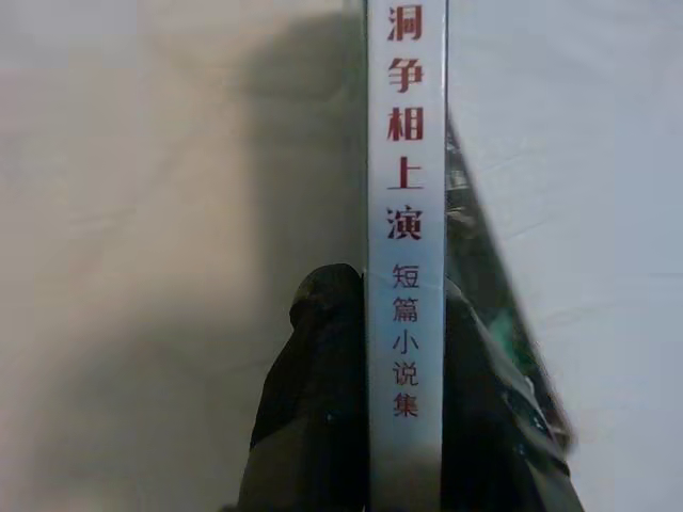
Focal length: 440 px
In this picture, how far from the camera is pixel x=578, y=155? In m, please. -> 0.206
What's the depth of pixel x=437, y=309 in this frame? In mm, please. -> 59
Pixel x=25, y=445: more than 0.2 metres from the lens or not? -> no
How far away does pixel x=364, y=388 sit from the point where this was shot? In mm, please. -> 63
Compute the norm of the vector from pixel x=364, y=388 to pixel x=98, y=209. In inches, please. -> 4.5
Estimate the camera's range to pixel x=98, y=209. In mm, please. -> 137
